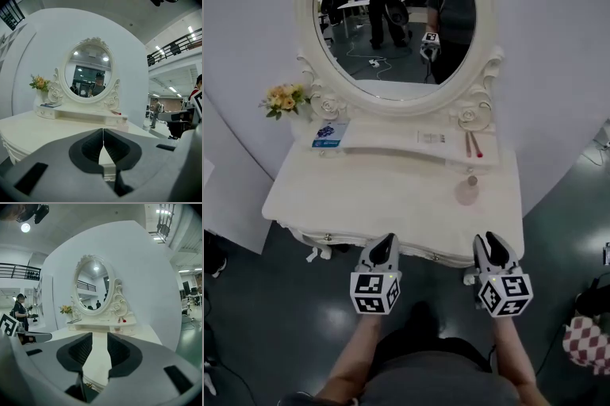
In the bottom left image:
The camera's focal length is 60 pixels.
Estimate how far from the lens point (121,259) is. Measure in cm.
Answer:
45.3
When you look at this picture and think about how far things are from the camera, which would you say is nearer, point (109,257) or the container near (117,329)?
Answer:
container near (117,329)
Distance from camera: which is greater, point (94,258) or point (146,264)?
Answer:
point (94,258)
